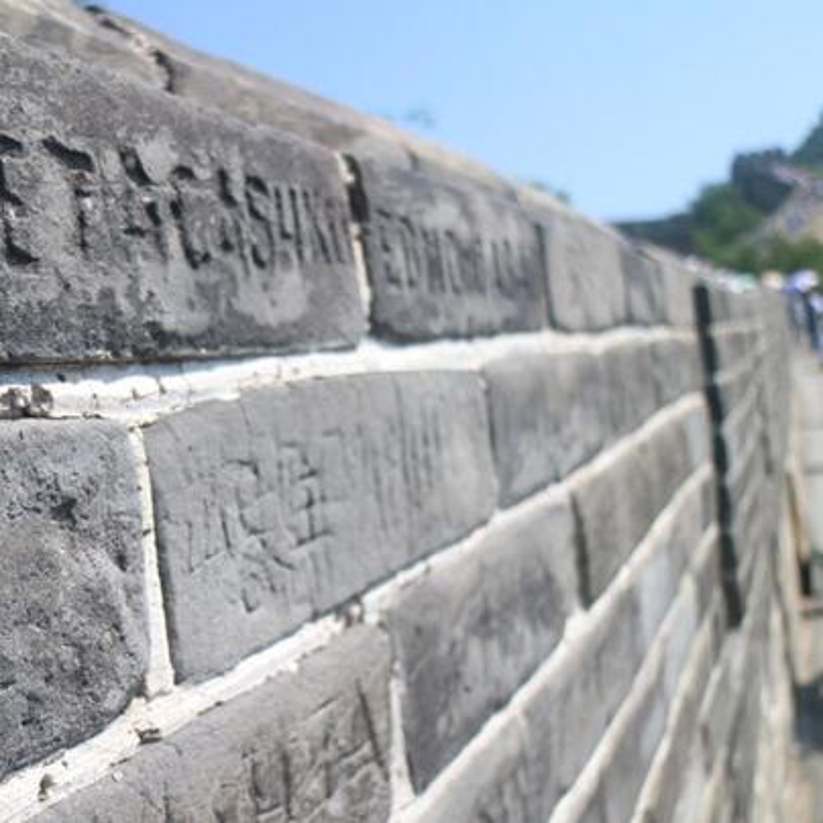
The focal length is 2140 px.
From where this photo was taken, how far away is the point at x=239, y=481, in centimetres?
95.8 centimetres

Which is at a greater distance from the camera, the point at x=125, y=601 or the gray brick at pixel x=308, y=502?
the gray brick at pixel x=308, y=502

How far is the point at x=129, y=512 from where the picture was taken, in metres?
0.875 metres

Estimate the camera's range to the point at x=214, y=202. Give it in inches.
37.8 inches

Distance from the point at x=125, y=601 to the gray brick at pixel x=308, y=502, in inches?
7.0 inches

